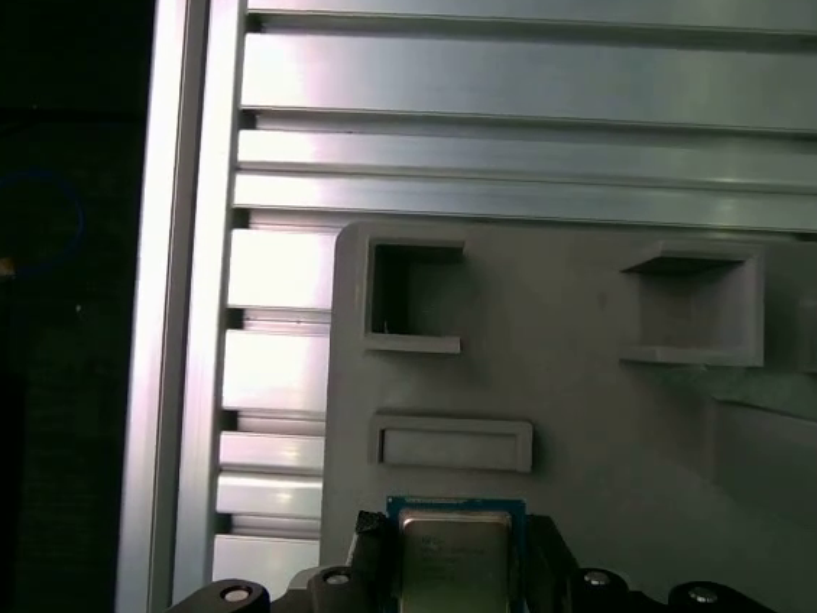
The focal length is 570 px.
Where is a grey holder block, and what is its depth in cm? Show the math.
Position in the image: (697, 289)
Endpoints: (631, 302), (762, 304)
Apparent size = √((762 - 631)² + (304 - 302)²) = 131 px
True size ≈ 4.7 cm
Distance from the camera = focal length × true size / apparent size = 570 × 4.7 / 131 = 20.5 cm
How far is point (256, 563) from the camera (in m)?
0.220
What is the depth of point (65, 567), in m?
1.056
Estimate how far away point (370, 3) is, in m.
0.229
